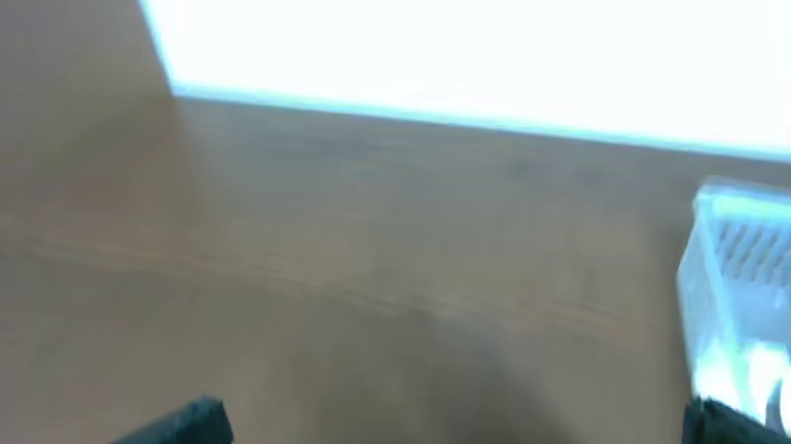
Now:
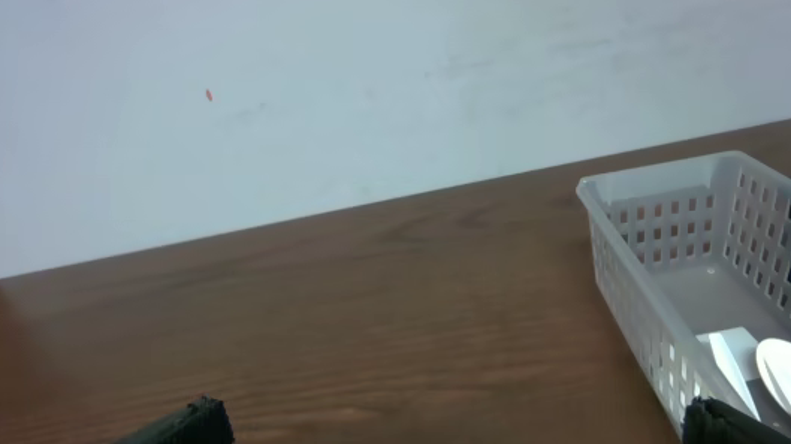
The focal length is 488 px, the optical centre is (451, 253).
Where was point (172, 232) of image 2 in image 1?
[328, 98]
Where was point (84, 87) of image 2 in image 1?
out of view
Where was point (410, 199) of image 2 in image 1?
[538, 136]
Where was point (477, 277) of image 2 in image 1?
[578, 233]
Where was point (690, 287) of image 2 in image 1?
[754, 310]
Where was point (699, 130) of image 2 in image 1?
out of view
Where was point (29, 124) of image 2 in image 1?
out of view
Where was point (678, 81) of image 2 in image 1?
out of view
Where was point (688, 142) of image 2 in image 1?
out of view
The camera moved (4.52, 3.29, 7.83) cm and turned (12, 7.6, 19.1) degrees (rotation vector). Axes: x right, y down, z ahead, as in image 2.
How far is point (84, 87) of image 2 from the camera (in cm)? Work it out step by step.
Match in image 1: out of view, so can't triangulate
Estimated depth ≈ 51.3 cm
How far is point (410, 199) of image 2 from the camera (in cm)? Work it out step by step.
Match in image 1: (538, 136)
Lens distortion: small
Corrected for the turn = (538, 136) rotated by (-12, -7.6, -19.1) degrees = (447, 229)
Parallax in x = 447 − 410 = 37 px
Pixels from centre = 447 − 451 = -4 px
Depth = (focal length × move right − pixels from centre × move ahead) ÷ parallax = (488 × 4.52 − (-4) × 7.83) ÷ 37 = (2205.76 − (-31.32)) ÷ 37 = 2237.08 ÷ 37 = 60.5 cm
